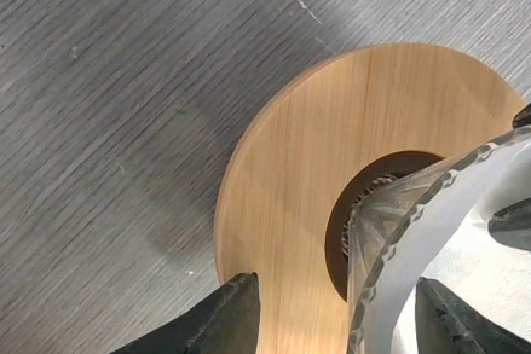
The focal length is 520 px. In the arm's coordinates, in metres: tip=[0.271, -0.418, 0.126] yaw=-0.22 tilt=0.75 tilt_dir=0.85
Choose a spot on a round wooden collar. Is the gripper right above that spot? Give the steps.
Round wooden collar: pixel (405, 99)
Where the gripper would land: (319, 273)
Error right in the picture: about 0.027 m
Error up in the picture: about 0.051 m
Picture right, in the arm's axes = (cos(yaw), sin(yaw)) = (cos(-0.22), sin(-0.22)) = (0.976, -0.218)
Picture up, in the arm's axes = (-sin(yaw), cos(yaw)) = (0.218, 0.976)
Move = error right * picture right + error up * picture up = 0.027 * (0.976, -0.218) + 0.051 * (0.218, 0.976) = (0.037, 0.044) m
New position = tip + move = (0.271, -0.418) + (0.037, 0.044) = (0.308, -0.374) m
Distance to move = sqrt(0.037^2 + 0.044^2) = 0.057 m
Lined up (within 0.02 m)? 0.057 >= 0.02, so no
